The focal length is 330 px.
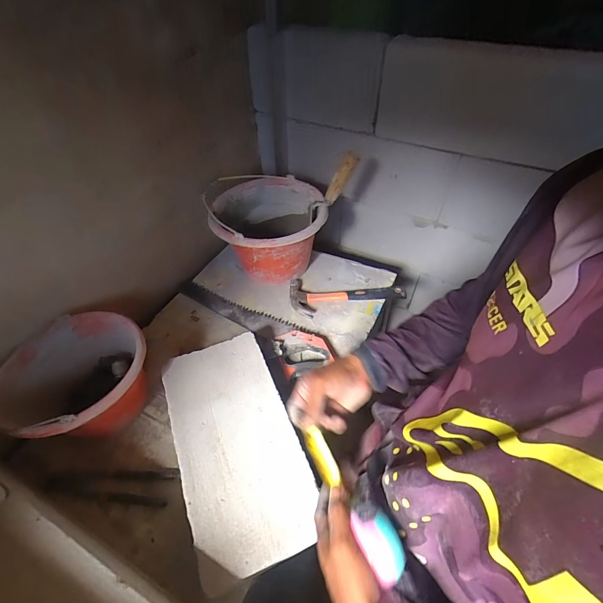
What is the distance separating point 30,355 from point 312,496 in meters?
0.59

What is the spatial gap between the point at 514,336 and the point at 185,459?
20.84 inches

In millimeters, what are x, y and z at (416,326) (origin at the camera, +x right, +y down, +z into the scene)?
(165, 37, 469)

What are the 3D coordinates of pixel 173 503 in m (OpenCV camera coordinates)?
(-0.226, 0.358, 0.577)

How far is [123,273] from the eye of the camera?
0.88 meters

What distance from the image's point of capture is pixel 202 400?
614 millimetres

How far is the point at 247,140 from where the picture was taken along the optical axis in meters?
1.05

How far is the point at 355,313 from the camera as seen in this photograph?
83.8cm

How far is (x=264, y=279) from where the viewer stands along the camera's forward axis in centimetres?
90.3

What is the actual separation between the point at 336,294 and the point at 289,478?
46.6cm

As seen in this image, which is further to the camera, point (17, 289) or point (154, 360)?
point (154, 360)

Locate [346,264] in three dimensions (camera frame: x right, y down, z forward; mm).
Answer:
(133, -112, 970)

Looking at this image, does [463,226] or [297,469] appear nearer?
[297,469]

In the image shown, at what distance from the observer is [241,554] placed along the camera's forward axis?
46.2cm

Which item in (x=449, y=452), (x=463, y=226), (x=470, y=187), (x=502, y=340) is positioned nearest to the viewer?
(x=502, y=340)

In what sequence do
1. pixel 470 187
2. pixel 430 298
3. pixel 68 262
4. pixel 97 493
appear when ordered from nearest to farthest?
pixel 97 493 → pixel 68 262 → pixel 470 187 → pixel 430 298

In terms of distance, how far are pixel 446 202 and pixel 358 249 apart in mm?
341

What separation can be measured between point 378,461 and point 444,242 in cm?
74.8

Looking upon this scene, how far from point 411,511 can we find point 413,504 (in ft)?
0.04

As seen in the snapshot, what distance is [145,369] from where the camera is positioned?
731 millimetres

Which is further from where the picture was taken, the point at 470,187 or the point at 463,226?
the point at 463,226

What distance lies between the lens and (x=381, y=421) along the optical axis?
1.957ft

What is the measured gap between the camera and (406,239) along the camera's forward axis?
3.462ft
